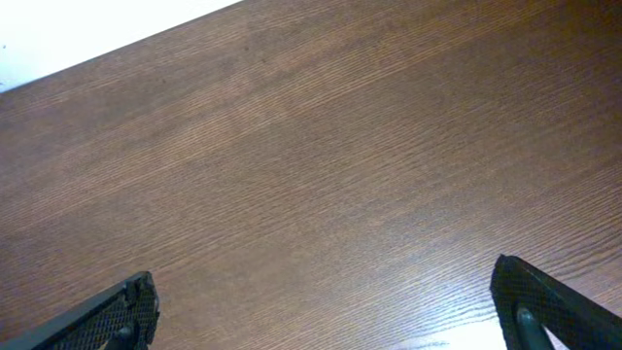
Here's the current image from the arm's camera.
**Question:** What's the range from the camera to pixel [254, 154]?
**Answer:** 33.1cm

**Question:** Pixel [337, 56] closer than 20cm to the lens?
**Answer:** no

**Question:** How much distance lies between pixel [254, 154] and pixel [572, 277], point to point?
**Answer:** 35.0cm

